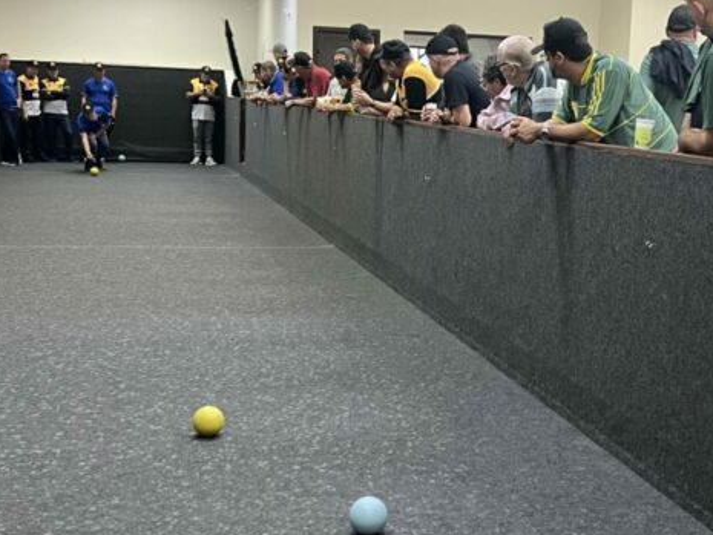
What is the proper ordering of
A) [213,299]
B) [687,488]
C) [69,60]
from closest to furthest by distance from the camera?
[687,488] → [213,299] → [69,60]

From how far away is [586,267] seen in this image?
3.97 m

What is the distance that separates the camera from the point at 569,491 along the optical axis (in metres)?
3.33

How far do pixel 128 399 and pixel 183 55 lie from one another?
1634 centimetres

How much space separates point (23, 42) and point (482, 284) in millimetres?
15938

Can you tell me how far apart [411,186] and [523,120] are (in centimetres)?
195

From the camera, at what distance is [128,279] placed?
22.6 feet

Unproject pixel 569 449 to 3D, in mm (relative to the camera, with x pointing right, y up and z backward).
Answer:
(714, -611, -3724)

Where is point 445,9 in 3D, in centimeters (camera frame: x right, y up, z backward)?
(129, 373, -1615)

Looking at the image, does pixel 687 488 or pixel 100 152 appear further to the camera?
pixel 100 152

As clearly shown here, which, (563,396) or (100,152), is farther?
(100,152)

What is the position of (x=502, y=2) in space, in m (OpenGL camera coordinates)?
(2.14, 3.90, -16.32)

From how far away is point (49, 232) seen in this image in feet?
29.7

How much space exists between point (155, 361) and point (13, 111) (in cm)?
1282

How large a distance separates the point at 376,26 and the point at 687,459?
523 inches

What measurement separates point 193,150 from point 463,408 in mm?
14926

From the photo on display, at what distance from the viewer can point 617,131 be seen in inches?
167

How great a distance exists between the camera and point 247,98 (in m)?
14.7

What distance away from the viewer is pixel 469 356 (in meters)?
5.05

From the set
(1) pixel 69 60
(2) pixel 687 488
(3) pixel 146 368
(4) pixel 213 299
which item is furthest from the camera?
(1) pixel 69 60

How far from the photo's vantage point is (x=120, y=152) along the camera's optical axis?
18828mm

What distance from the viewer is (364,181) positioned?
7.66m

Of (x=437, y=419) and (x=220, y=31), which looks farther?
(x=220, y=31)
